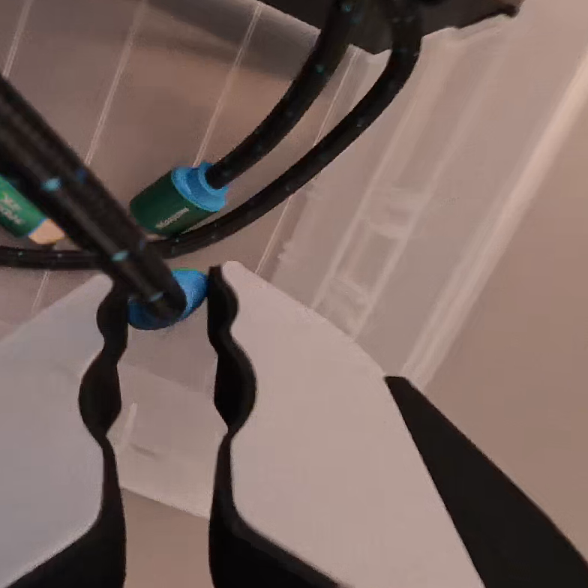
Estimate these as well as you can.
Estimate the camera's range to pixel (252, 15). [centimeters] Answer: The camera is 19.9 centimeters from pixel (252, 15).
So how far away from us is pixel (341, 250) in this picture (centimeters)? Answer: Roughly 17.0 centimeters from the viewpoint.
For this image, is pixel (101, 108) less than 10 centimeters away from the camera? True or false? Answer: false
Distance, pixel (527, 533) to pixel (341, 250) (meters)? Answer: 0.102 meters or so.
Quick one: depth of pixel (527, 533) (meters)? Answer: 0.077 meters from the camera.
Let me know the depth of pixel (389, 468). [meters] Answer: Maybe 0.083 meters.
